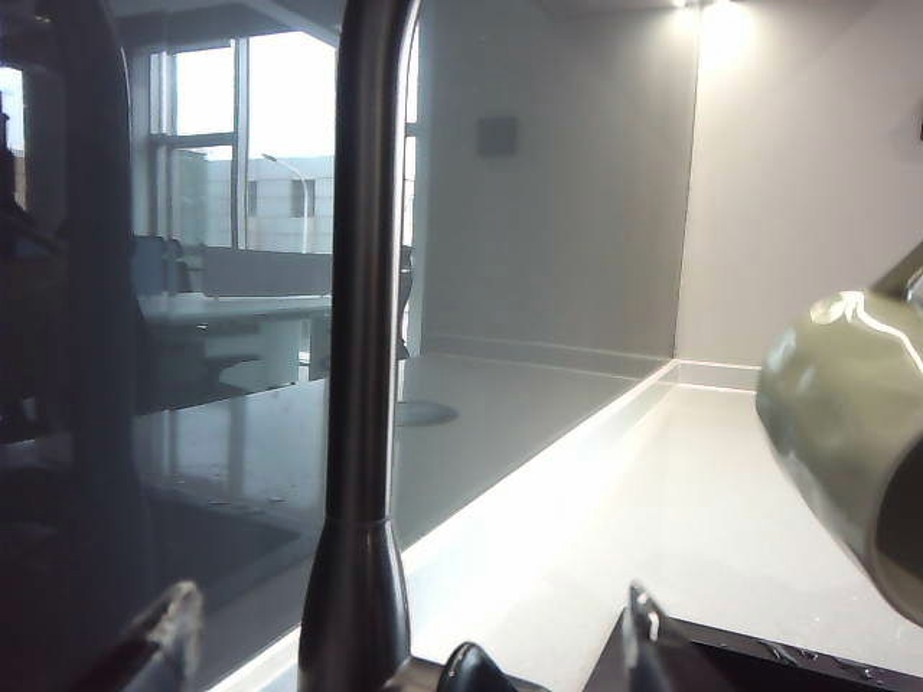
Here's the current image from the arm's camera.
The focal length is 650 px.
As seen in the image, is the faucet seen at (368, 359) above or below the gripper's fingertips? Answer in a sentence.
The faucet seen at (368, 359) appears above the gripper's fingertips in the image.
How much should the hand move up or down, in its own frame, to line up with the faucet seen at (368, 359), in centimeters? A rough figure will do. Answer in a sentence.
You'd move 3 centimeters down.
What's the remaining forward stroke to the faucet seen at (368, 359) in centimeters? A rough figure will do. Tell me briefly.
Roughly 12 centimeters ahead of the tips.
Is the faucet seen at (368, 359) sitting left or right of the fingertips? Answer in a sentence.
I'm going with left.
